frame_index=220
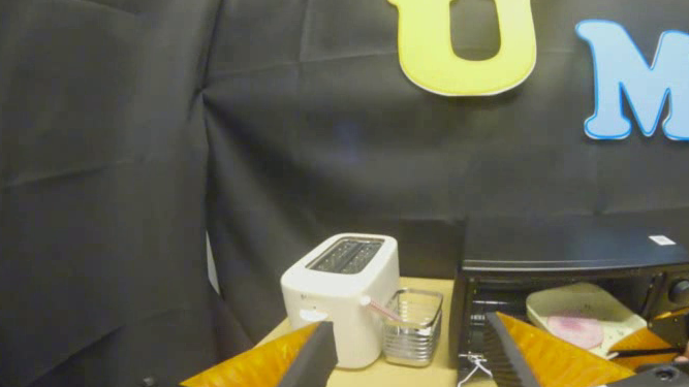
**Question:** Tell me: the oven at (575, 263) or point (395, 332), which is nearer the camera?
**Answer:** The oven at (575, 263)

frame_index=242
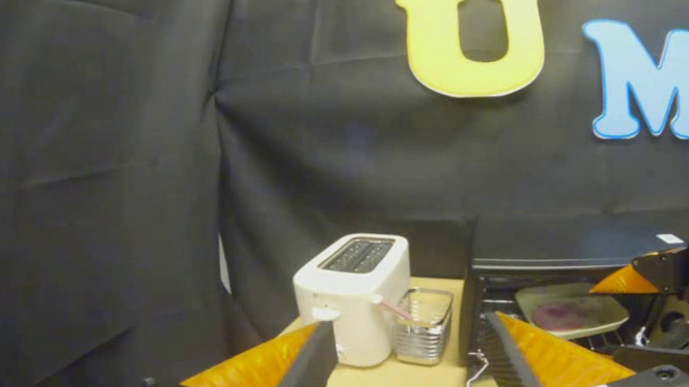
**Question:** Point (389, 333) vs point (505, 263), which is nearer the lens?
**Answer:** Point (505, 263)

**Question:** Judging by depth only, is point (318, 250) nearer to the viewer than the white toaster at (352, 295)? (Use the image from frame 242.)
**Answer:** No

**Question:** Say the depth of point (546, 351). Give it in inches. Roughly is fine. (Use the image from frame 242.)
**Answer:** 4 inches

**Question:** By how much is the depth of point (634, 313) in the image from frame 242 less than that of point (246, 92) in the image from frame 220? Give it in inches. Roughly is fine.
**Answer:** 19 inches

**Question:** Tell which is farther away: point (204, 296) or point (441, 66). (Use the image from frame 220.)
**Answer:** Point (204, 296)

